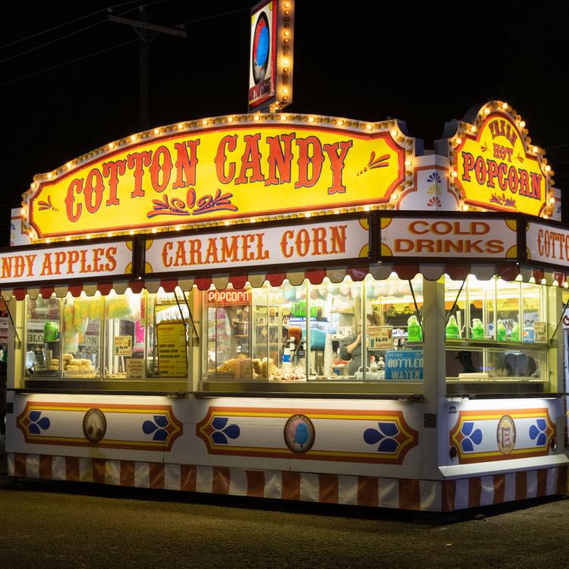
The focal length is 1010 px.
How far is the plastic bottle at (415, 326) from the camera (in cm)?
1216.4
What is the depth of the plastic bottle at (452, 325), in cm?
1274.2
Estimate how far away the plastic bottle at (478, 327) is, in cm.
1336.7
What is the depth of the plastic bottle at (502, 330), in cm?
1368.8
